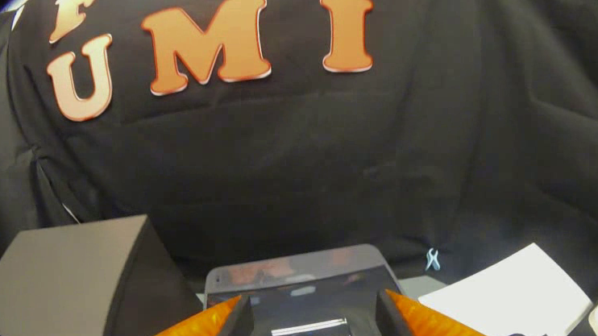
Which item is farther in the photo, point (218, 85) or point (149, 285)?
point (218, 85)

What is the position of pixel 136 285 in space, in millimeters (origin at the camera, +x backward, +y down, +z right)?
(-275, 173, -225)

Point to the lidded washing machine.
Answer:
(305, 330)

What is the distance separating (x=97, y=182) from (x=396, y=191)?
4.177ft

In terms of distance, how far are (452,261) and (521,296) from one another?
2.635 ft

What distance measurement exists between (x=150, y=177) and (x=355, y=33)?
919 mm

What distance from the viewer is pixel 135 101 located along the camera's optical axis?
0.745 m

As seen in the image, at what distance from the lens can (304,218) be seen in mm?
1053

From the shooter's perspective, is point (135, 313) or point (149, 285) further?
point (149, 285)

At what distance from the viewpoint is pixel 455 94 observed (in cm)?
81.6

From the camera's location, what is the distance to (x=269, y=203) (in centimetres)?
100.1

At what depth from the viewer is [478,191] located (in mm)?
919

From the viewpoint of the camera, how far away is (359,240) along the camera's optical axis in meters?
1.147

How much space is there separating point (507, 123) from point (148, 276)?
1.152 metres

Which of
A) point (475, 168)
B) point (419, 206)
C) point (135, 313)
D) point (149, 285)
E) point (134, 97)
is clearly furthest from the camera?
point (419, 206)

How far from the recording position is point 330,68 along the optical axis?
76.3 centimetres

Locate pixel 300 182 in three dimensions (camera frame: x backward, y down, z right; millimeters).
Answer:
(-963, 60, 4)

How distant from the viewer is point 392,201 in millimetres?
1041
